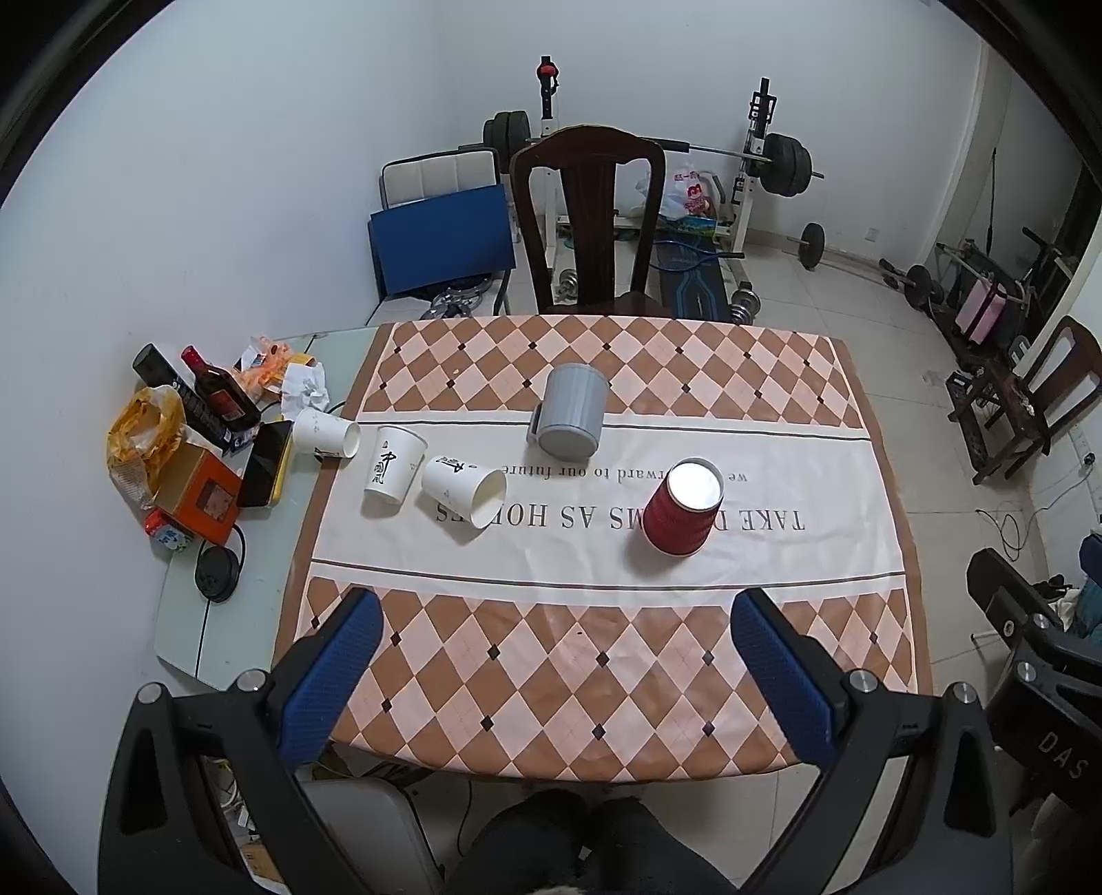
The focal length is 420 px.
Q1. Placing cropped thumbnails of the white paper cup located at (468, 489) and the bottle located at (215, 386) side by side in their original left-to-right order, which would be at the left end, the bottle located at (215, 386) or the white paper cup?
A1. the bottle

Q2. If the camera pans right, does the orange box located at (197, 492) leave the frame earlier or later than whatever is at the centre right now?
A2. earlier

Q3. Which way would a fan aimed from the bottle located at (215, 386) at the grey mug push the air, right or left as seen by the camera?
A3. right

